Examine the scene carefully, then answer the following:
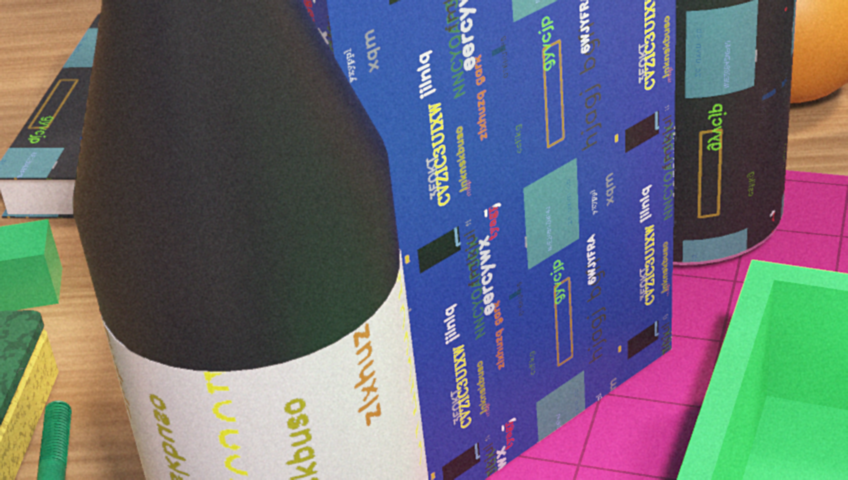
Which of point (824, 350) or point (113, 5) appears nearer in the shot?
point (113, 5)

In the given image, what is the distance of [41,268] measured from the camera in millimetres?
476

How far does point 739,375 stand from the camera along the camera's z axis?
361 mm

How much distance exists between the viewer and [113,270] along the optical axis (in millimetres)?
264

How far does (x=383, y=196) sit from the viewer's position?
0.273m

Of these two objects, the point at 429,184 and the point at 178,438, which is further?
the point at 429,184

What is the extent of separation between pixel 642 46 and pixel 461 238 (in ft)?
0.224

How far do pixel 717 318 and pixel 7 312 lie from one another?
8.41 inches

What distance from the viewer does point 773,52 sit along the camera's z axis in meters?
0.430

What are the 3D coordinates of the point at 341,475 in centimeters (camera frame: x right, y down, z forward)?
(-1.6, 4.6, 29.0)

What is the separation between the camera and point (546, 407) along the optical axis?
1.331 ft

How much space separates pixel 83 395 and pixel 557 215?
163mm

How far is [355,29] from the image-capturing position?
0.304 meters

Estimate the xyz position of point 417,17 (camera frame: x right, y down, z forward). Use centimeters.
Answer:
(-0.1, -4.7, 31.4)

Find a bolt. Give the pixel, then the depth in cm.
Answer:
[54,441], 41.6 cm

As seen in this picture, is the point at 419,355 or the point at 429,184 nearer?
the point at 429,184

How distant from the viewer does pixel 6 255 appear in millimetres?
474

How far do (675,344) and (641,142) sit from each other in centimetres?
8.1
